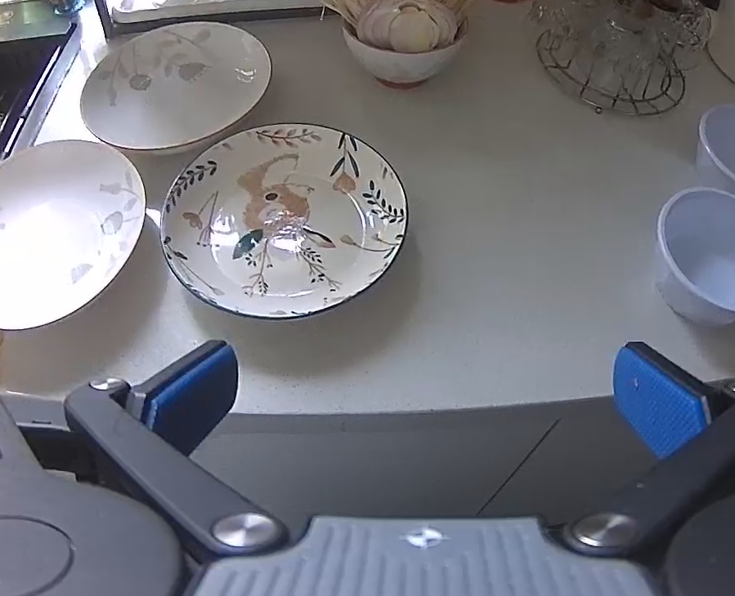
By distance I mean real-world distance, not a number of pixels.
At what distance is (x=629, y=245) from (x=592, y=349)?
0.355ft

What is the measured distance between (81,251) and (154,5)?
0.34 metres

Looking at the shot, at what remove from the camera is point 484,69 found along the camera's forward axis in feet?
1.91

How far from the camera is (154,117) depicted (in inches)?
21.05

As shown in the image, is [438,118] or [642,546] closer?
[642,546]

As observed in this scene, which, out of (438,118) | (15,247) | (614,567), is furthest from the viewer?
(438,118)

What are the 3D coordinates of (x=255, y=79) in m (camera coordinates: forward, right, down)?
(0.524, -0.104, -0.195)

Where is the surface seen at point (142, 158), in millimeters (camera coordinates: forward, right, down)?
(511, -202, -118)

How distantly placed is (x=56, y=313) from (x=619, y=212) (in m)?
0.46

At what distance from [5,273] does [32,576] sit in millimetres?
474

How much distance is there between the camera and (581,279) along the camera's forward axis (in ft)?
1.49

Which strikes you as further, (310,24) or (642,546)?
(310,24)

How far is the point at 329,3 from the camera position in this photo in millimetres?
524

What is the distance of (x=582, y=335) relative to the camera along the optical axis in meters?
0.43

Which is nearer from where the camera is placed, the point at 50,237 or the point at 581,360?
the point at 581,360

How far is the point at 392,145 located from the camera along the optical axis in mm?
523

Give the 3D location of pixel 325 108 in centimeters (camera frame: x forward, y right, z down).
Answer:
(54.8, -4.0, -17.4)

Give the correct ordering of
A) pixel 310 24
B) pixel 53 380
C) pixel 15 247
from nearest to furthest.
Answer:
pixel 53 380, pixel 15 247, pixel 310 24

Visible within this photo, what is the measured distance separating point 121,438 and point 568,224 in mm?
451

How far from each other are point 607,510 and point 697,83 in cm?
67.4

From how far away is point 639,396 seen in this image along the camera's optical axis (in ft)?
0.41

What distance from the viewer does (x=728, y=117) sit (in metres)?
0.50

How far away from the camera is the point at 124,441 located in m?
0.08
